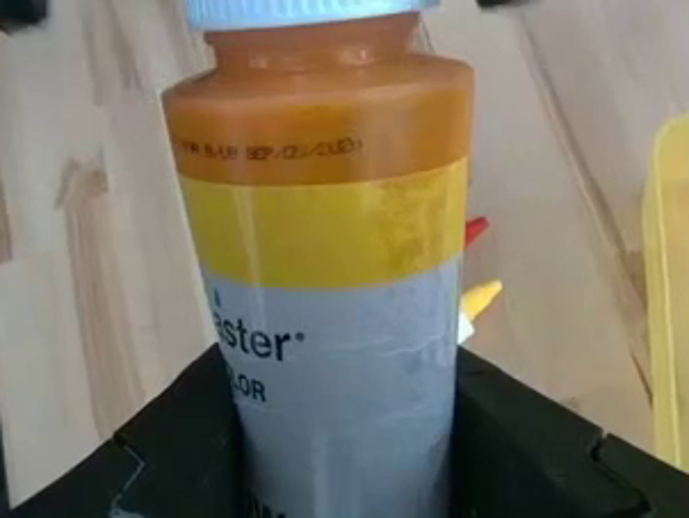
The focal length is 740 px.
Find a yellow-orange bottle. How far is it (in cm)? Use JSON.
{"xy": [320, 126], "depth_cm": 6.7}
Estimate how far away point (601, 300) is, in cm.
38.7
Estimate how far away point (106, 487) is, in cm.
6.5
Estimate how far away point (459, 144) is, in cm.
7.4
